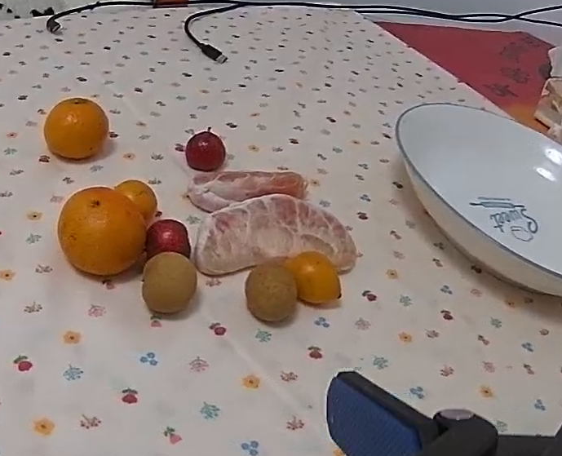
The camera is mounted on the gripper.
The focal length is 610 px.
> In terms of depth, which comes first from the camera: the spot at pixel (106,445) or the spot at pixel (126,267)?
The spot at pixel (106,445)
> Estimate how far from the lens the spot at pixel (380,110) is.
Around 0.521 m
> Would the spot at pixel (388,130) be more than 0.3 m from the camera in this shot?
Yes
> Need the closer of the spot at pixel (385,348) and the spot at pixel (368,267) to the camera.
The spot at pixel (385,348)
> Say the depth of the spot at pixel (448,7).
Around 1.173 m
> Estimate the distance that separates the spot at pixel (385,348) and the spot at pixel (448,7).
Around 1.061 m
